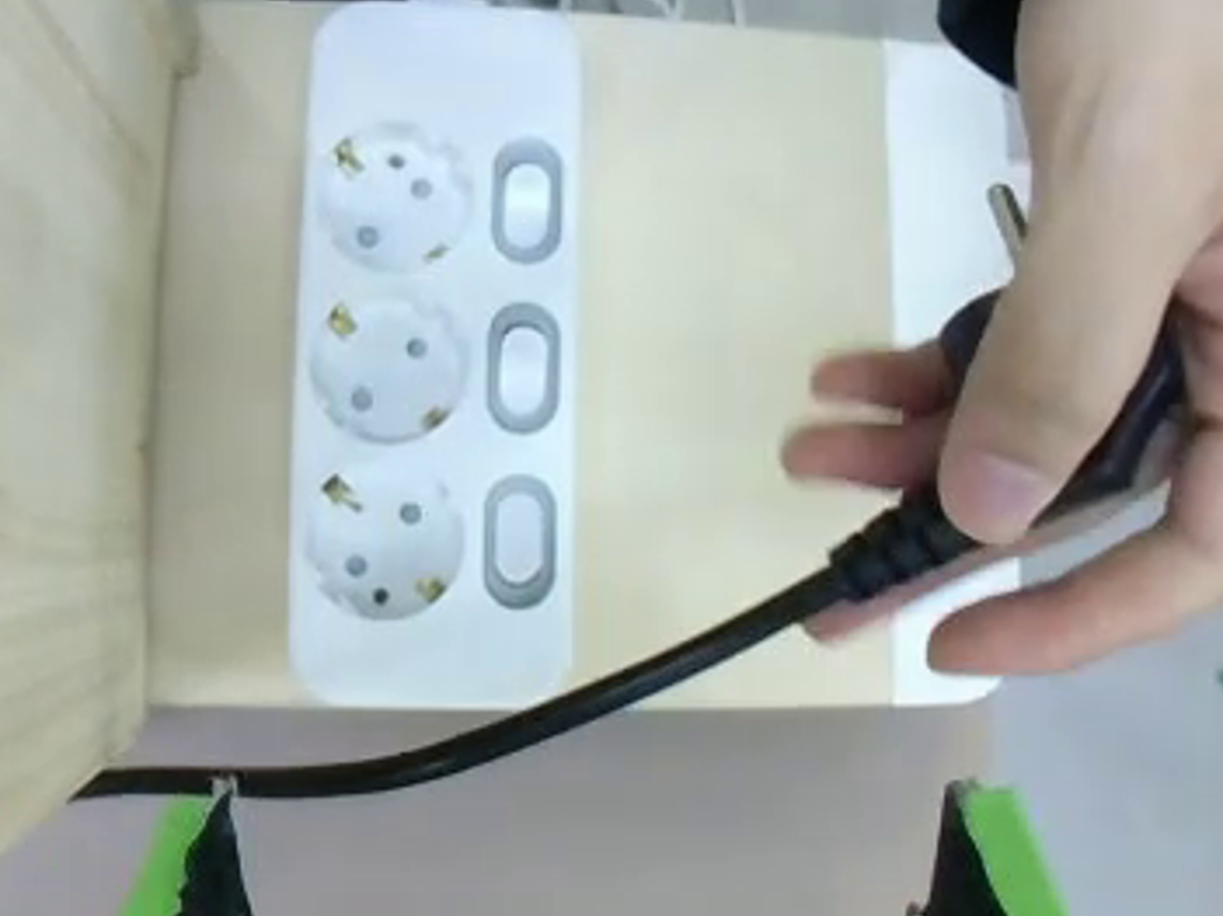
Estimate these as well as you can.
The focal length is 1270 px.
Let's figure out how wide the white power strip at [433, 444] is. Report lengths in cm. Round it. About 7 centimeters
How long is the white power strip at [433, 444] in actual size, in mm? About 176 millimeters
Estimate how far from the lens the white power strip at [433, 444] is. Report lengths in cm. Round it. About 30 centimeters
